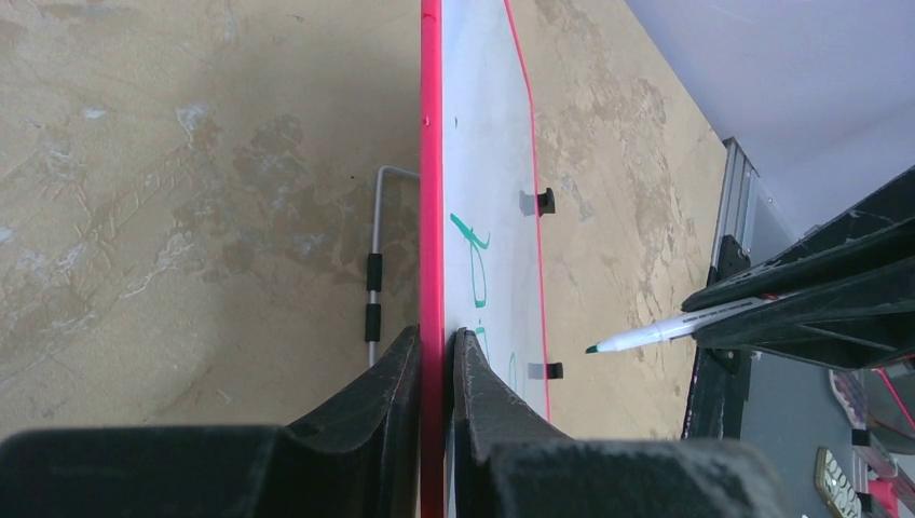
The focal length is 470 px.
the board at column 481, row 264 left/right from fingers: Right 1.5 centimetres.
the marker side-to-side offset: Right 10.2 centimetres.
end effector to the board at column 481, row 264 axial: 4.4 centimetres.
